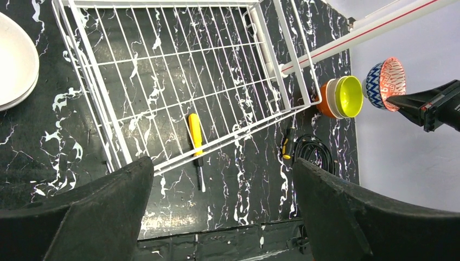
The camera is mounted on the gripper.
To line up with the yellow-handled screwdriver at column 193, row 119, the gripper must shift left.
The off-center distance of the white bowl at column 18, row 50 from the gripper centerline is 24.3 cm left.
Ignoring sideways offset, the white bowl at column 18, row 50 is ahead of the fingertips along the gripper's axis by 16.8 cm.
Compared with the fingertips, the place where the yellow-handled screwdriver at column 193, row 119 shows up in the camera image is higher.
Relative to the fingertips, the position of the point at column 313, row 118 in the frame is higher.
